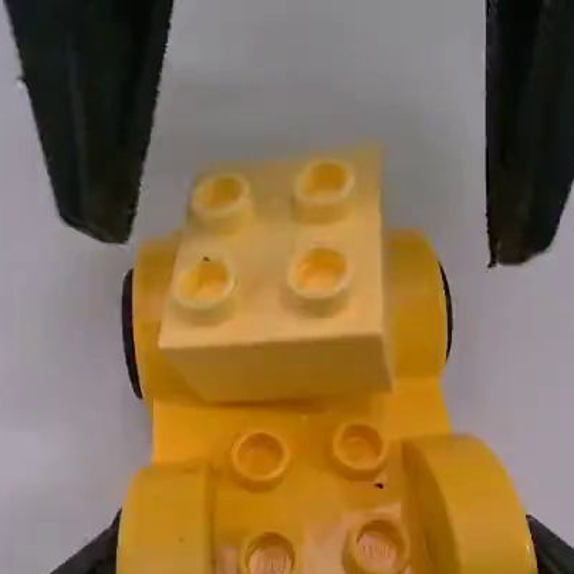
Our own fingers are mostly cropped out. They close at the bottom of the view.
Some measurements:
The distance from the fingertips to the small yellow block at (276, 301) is 4.5 centimeters.
